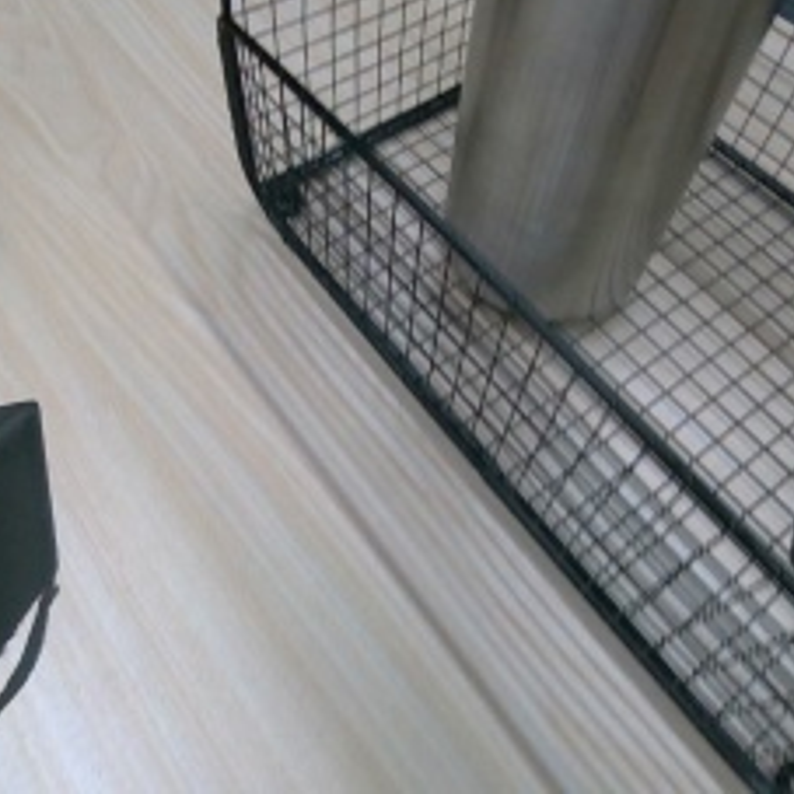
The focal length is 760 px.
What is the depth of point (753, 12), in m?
0.20
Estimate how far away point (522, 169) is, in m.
0.25
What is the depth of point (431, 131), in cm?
38.5
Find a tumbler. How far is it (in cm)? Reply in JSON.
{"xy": [589, 113], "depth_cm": 22.3}
